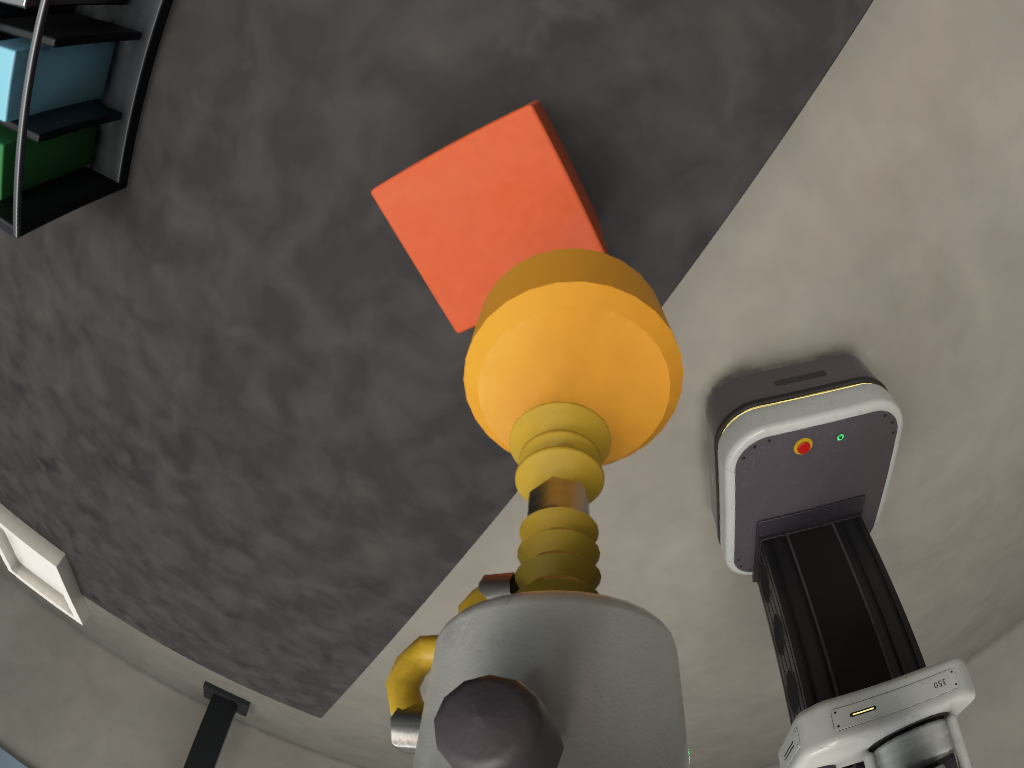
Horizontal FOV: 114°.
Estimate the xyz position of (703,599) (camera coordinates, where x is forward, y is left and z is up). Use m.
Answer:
(1.778, -0.739, -0.832)

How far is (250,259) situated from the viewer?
0.316 m

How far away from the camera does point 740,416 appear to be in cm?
109.4

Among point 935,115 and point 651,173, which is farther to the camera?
point 935,115

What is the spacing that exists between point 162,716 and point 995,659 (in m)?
6.651

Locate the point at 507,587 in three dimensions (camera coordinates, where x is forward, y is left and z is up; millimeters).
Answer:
(89, 1, -37)

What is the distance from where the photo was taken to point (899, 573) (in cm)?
167.1

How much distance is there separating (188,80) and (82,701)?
536.4cm

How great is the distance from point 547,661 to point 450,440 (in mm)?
333

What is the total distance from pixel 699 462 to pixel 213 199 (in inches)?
54.33

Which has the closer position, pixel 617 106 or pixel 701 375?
pixel 617 106

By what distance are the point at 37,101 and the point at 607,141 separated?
1.144ft

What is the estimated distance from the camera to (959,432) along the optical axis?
1.264m

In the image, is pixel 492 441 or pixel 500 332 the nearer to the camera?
pixel 500 332

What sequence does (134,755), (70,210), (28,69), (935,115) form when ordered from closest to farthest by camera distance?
(28,69) < (70,210) < (935,115) < (134,755)

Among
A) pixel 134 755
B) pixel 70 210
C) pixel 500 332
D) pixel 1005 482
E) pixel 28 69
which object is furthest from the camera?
pixel 134 755

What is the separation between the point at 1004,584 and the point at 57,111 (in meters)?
3.618

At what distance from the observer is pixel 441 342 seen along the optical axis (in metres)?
0.340

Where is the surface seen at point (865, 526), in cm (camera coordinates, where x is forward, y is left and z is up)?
(108.9, -92.2, -37.2)

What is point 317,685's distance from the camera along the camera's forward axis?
713mm

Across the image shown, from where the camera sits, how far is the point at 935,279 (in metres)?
1.018

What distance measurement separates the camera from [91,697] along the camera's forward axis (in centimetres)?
289.7

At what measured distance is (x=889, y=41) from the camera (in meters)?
0.737
